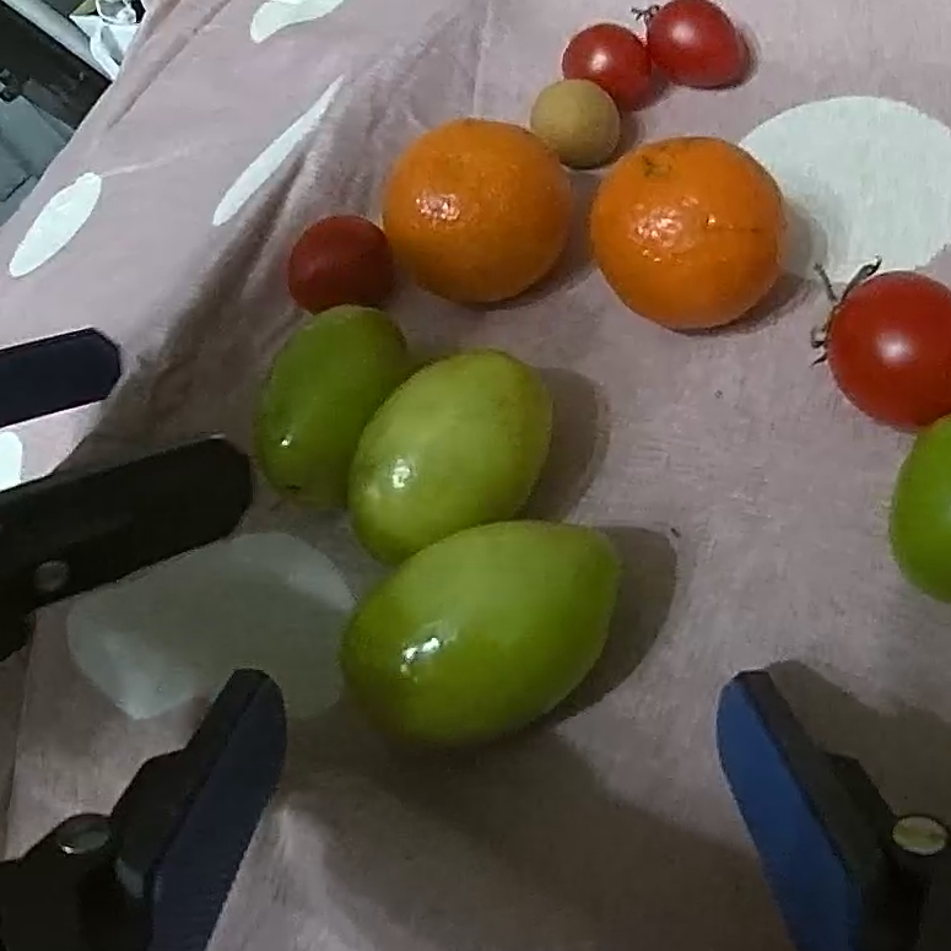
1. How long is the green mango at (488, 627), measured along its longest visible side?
2 inches.
